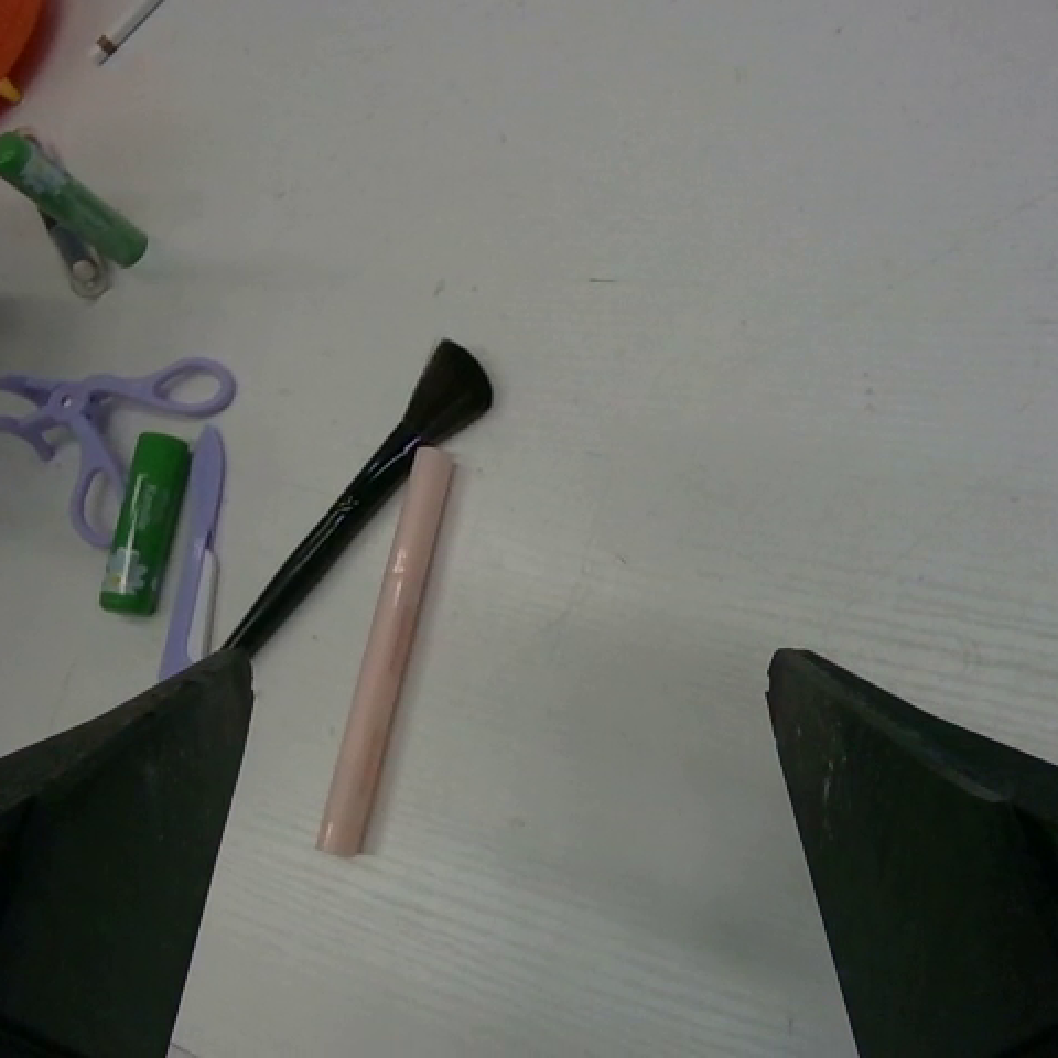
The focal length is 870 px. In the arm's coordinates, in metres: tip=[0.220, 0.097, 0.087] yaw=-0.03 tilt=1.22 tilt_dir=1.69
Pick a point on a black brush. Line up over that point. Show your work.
Black brush: at (452, 395)
Spot straight below the gripper: (650, 738)
Gap right in the image ≈ -0.056 m
Gap up in the image ≈ 0.113 m
Image right, in the arm's axes = (cos(yaw), sin(yaw)) = (cos(-0.03), sin(-0.03)) = (1.000, -0.030)
Image up, in the arm's axes = (-sin(yaw), cos(yaw)) = (0.030, 1.000)
Move = gap right × image right + gap up × image up = -0.056 × (1.000, -0.030) + 0.113 × (0.030, 1.000) = (-0.053, 0.115) m
New position = tip + move = (0.220, 0.097) + (-0.053, 0.115) = (0.167, 0.212) m
Distance to move = √((-0.053)² + 0.115²) = 0.127 m
Already lined up (within 0.02 m)? 0.127 ≥ 0.02, so no
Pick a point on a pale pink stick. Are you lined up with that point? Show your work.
Pale pink stick: at (395, 622)
Spot straight below the gripper: (650, 738)
Gap right in the image ≈ -0.076 m
Gap up in the image ≈ 0.039 m
Image right, in the arm's axes = (cos(yaw), sin(yaw)) = (cos(-0.03), sin(-0.03)) = (1.000, -0.030)
Image up, in the arm's axes = (-sin(yaw), cos(yaw)) = (0.030, 1.000)
Move = gap right × image right + gap up × image up = -0.076 × (1.000, -0.030) + 0.039 × (0.030, 1.000) = (-0.075, 0.041) m
New position = tip + move = (0.220, 0.097) + (-0.075, 0.041) = (0.145, 0.138) m
Distance to move = √((-0.075)² + 0.041²) = 0.085 m
Lined up (within 0.02 m)? 0.085 ≥ 0.02, so no
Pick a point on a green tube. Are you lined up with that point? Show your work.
Green tube: at (16, 159)
Spot straight below the gripper: (650, 738)
Gap right in the image ≈ -0.218 m
Gap up in the image ≈ 0.224 m
Image right, in the arm's axes = (cos(yaw), sin(yaw)) = (cos(-0.03), sin(-0.03)) = (1.000, -0.030)
Image up, in the arm's axes = (-sin(yaw), cos(yaw)) = (0.030, 1.000)
Move = gap right × image right + gap up × image up = -0.218 × (1.000, -0.030) + 0.224 × (0.030, 1.000) = (-0.211, 0.231) m
New position = tip + move = (0.220, 0.097) + (-0.211, 0.231) = (0.009, 0.328) m
Distance to move = √((-0.211)² + 0.231²) = 0.313 m
Lined up (within 0.02 m)? 0.313 ≥ 0.02, so no
